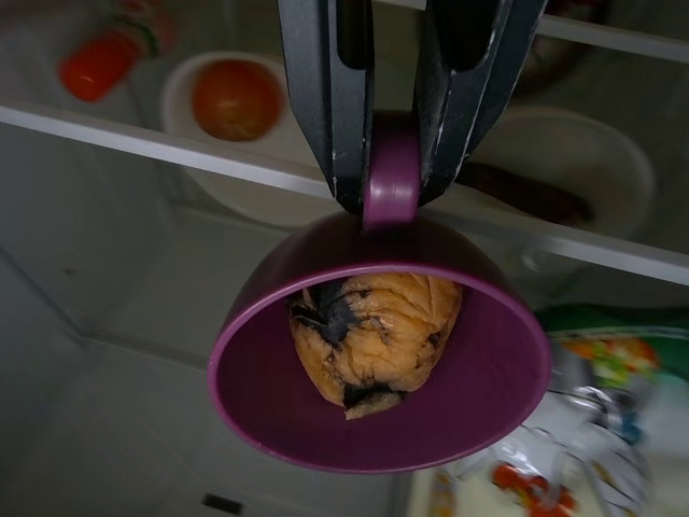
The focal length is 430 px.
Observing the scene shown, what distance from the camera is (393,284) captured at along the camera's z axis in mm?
119

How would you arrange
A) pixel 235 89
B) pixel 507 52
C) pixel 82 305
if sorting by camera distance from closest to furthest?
pixel 507 52
pixel 235 89
pixel 82 305

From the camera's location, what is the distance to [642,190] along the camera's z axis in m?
0.27

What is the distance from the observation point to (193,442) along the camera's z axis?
13.34 inches

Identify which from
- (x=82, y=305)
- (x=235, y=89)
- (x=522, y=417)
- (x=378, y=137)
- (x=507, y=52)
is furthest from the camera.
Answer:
(x=82, y=305)

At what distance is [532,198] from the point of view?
0.30 metres

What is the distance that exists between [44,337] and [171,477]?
5.64 inches

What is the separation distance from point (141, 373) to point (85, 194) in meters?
0.15

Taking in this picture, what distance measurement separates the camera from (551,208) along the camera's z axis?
29.7cm

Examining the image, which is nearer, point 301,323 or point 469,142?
point 469,142

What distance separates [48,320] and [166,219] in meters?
0.14

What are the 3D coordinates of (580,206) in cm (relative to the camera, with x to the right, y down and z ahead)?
(16.5, -3.9, 29.5)

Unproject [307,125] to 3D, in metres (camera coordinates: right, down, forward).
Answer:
(-0.006, -0.024, 0.077)

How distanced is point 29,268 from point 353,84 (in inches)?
12.41

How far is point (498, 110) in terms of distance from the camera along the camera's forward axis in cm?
7.3

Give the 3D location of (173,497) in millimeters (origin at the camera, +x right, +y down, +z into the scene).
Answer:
(-126, 176, 317)

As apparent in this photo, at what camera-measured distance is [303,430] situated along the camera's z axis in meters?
0.16

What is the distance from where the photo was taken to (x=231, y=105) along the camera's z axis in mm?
268

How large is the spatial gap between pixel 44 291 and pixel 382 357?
292mm

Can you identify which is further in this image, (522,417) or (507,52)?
(522,417)

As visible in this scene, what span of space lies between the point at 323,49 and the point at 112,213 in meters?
0.34

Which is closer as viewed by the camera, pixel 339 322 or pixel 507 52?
pixel 507 52

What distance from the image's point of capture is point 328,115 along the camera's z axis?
7.4 cm
